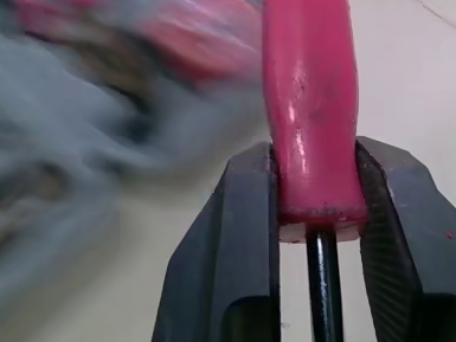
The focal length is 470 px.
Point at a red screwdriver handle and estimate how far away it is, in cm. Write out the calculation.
Location: (309, 57)
Edges: (263, 72), (354, 66)
Apparent span = sqrt((354 - 263)**2 + (72 - 66)**2) = 91 px
Actual span ~ 2.0 cm
Depth = focal length * actual span / apparent span = 470 * 2.0 / 91 = 10.3 cm
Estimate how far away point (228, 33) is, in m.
0.217
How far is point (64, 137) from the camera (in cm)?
17.2
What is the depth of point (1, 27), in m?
0.200
